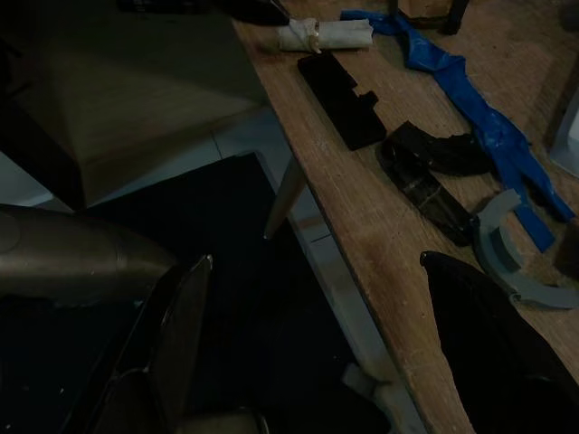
gripper opening for the small white roll: 2.0 cm
true length of the small white roll: 7.3 cm
depth of the blue tape strip: 24.7 cm
range to the small white roll: 27.8 cm
